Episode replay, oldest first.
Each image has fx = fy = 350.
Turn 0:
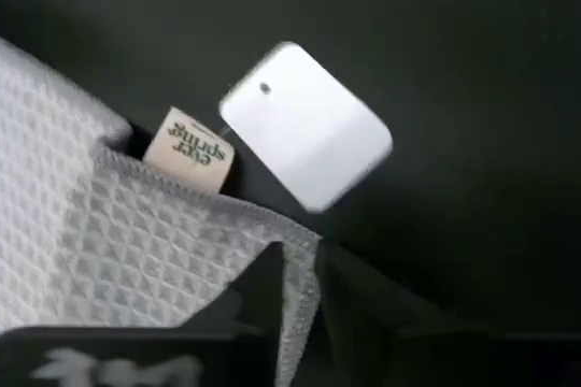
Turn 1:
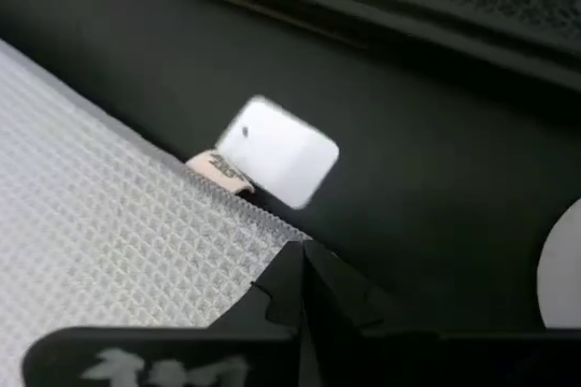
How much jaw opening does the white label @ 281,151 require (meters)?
~0.038 meters
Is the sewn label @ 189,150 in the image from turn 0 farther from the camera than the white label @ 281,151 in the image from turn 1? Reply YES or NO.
NO
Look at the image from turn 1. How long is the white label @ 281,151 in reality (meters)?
~0.054 meters
